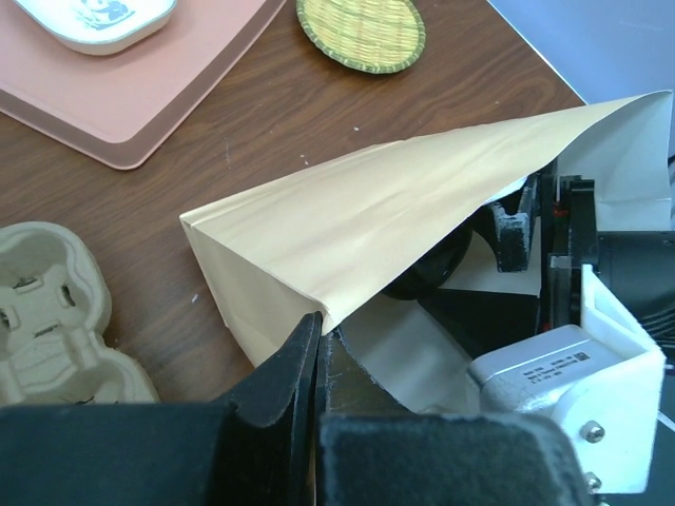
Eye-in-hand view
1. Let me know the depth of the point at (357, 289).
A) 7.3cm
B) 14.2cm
B)
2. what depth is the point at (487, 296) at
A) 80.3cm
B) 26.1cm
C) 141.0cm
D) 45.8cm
B)
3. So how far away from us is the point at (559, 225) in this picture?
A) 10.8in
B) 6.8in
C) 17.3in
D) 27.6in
B)
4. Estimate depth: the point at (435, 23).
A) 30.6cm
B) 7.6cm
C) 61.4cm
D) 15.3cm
C)
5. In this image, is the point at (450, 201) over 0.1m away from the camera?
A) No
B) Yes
B)
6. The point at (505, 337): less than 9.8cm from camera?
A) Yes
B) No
B)
